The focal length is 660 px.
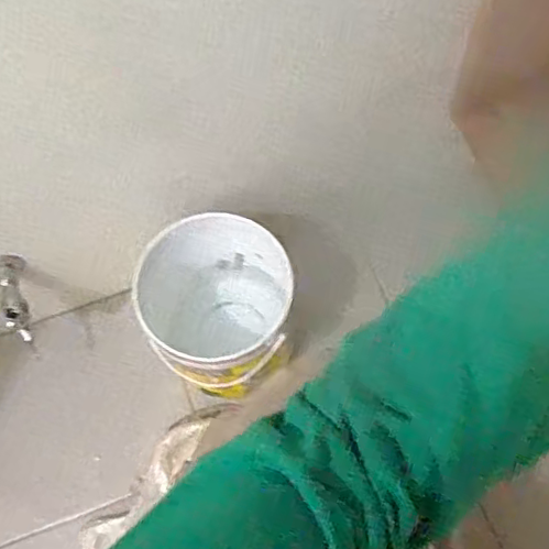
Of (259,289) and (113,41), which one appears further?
(259,289)

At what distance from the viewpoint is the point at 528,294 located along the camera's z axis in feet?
0.864

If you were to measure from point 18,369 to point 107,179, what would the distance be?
11.08 inches

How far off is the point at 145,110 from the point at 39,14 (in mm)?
172

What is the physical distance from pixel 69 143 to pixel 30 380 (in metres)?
0.309

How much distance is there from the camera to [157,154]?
890mm

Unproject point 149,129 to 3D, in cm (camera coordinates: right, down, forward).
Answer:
(-15.7, -18.0, 86.5)

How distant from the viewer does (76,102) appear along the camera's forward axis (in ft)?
2.620

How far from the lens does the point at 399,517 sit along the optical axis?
0.887ft

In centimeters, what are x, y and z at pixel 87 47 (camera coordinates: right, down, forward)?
(-20.4, -24.6, 76.5)

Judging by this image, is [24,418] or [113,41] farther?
[24,418]

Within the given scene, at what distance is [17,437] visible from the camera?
2.786 ft

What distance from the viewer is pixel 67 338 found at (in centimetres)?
89.3

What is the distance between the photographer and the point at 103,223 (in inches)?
35.26

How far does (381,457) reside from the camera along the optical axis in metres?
0.269

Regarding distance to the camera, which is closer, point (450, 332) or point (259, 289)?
point (450, 332)

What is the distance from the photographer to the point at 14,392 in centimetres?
88.5

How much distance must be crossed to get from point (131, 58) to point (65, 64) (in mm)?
77

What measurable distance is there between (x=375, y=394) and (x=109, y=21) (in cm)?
61.8

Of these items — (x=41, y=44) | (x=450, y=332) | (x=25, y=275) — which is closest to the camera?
(x=450, y=332)

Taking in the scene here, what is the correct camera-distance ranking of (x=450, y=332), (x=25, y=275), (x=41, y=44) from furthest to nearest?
(x=25, y=275), (x=41, y=44), (x=450, y=332)

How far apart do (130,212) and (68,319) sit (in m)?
0.164

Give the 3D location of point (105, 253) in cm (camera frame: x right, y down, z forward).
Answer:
(-22.5, -2.6, 90.4)
